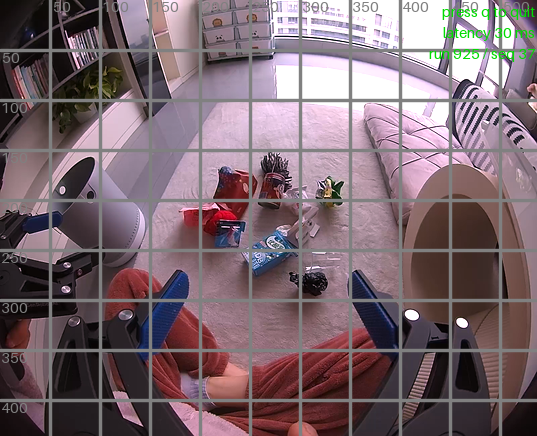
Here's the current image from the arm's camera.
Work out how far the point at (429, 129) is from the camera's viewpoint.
66.8 centimeters
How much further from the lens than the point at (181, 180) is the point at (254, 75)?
57.2 centimeters
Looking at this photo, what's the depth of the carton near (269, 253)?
48.8 centimeters
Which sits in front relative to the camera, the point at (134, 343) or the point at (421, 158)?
the point at (134, 343)
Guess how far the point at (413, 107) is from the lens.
104.1 centimeters
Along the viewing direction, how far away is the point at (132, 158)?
83.2 centimeters
